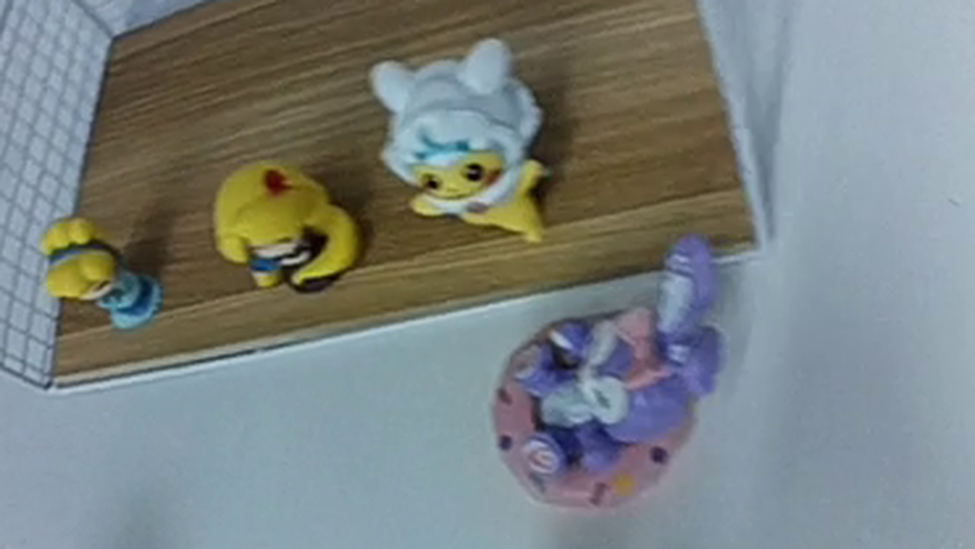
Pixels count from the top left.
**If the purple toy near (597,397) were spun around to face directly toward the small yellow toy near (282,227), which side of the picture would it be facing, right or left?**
left

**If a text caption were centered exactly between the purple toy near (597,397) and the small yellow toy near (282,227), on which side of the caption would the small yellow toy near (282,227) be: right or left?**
left

